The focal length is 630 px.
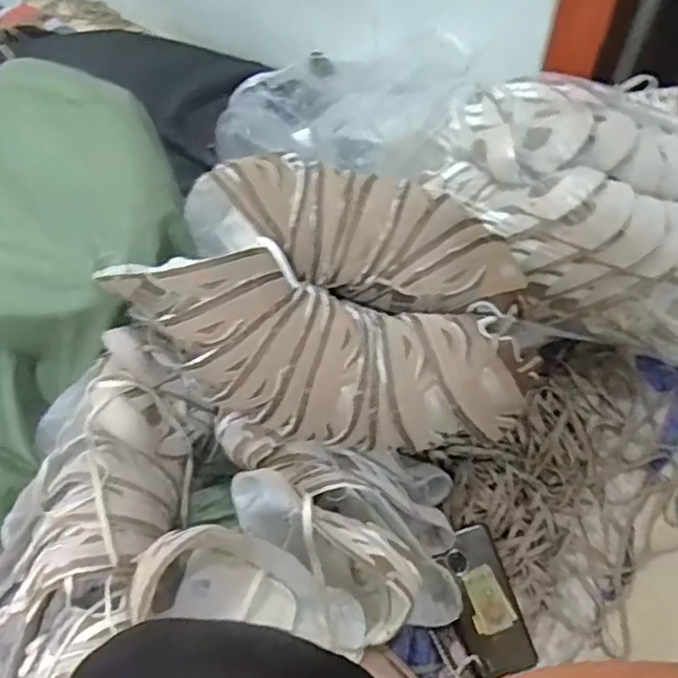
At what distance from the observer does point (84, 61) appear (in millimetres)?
1452

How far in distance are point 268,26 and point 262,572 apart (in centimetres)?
103.2

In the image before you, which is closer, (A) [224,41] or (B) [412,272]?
(B) [412,272]

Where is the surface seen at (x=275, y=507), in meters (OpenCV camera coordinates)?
(-0.070, 0.187, 0.702)

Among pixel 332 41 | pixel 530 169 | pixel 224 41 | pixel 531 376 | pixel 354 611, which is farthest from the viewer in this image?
pixel 224 41

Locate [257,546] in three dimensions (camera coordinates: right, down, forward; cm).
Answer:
(-9.0, 23.0, 70.1)

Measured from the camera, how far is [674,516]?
84.9 centimetres

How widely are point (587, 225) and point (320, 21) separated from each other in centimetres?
66.9

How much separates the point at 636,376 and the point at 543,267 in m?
0.297

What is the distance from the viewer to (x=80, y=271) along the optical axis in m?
0.799

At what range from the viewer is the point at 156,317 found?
27.55 inches

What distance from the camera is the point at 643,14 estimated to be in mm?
1050

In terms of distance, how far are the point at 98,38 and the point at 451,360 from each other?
134.9cm

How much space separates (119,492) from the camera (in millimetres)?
742

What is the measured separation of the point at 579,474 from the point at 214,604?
1.661ft

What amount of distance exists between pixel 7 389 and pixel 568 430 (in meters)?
0.762

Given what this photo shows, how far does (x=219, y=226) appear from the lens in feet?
2.885

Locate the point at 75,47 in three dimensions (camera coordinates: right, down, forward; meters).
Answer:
(-0.617, -0.681, 1.479)

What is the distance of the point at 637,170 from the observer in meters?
0.765

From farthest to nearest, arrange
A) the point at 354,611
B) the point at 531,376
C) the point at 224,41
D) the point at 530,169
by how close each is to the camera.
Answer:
1. the point at 224,41
2. the point at 530,169
3. the point at 354,611
4. the point at 531,376

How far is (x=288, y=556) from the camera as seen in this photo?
2.353 feet

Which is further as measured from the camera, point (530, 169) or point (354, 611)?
point (530, 169)
